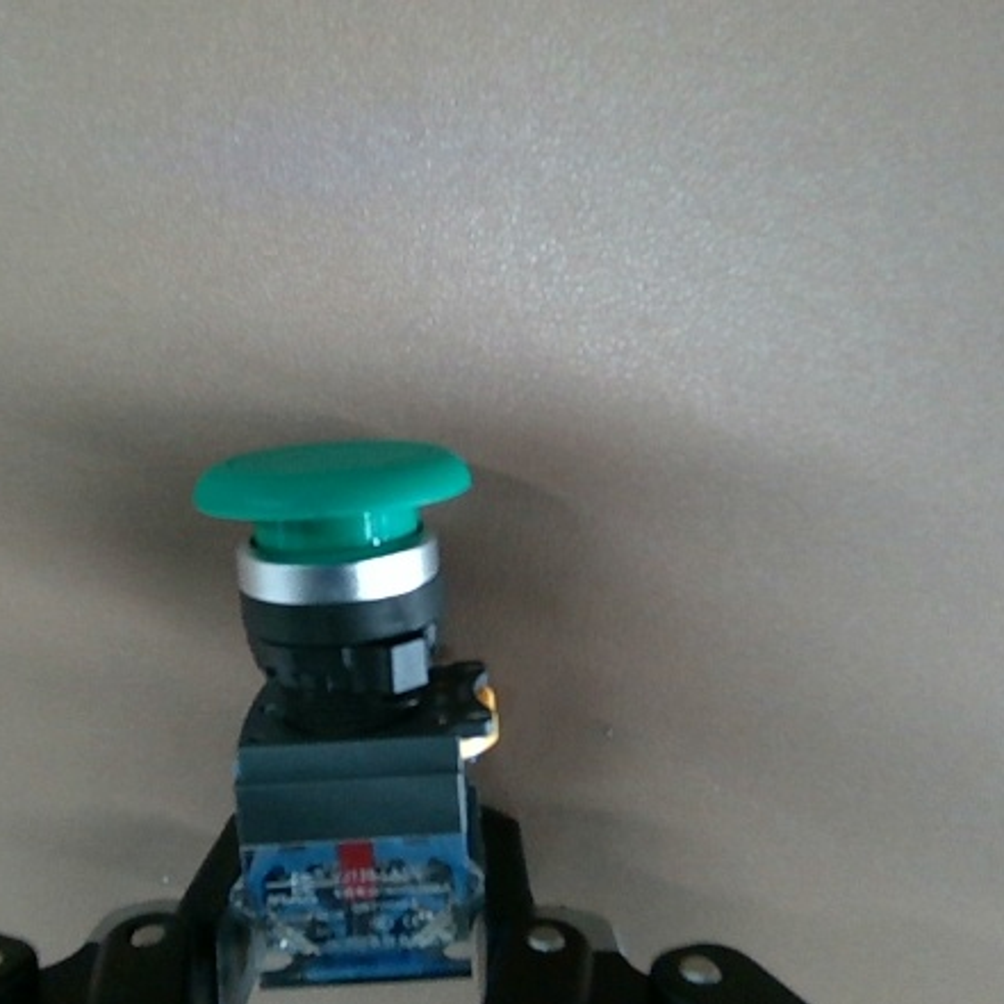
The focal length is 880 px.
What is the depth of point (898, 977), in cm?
15.4
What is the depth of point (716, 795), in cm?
14.9
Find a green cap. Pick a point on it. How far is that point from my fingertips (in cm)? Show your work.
Where the fingertips would meet: at (378, 870), depth: about 16.4 cm
Green cap: at (322, 502), depth: about 11.3 cm
Ahead = object depth - fingertip depth = 11.3 - 16.4 = -5.1 cm
Right of the fingertips: about -0.4 cm
Down from the fingertips: about -6.6 cm
Straight-line distance = sqrt(ahead^2 + right^2 + down^2) = sqrt((-5.1)^2 + (-0.4)^2 + (-6.6)^2) = 8.4 cm
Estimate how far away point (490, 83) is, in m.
0.129
